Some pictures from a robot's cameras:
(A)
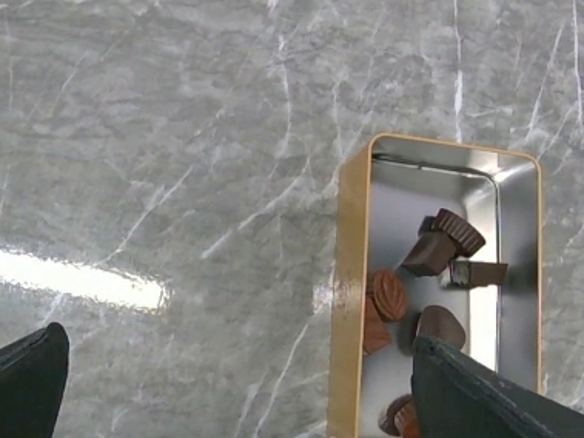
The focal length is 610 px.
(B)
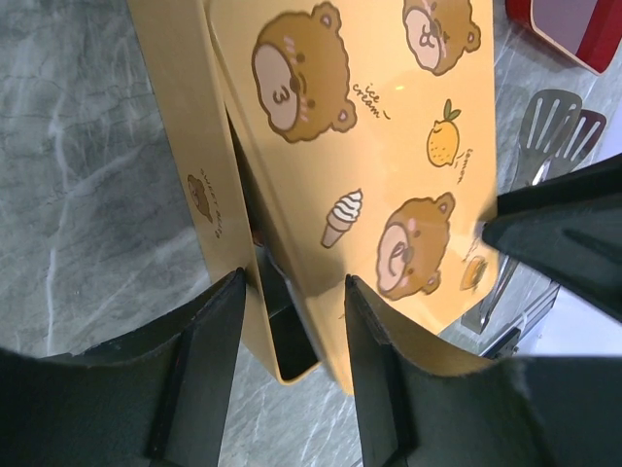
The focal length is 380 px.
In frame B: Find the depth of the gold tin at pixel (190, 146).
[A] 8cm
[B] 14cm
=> [B]
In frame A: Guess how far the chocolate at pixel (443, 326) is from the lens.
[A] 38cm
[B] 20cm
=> [A]
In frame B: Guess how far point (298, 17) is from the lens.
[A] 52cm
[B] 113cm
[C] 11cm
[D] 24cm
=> [C]
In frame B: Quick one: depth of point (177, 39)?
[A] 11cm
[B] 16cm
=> [A]
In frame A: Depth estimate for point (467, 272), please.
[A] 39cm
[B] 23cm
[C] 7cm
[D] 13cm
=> [A]
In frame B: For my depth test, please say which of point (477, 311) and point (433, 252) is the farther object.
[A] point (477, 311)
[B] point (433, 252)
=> [A]
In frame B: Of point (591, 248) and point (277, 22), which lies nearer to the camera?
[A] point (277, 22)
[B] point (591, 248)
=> [A]
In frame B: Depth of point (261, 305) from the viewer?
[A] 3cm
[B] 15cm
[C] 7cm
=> [B]
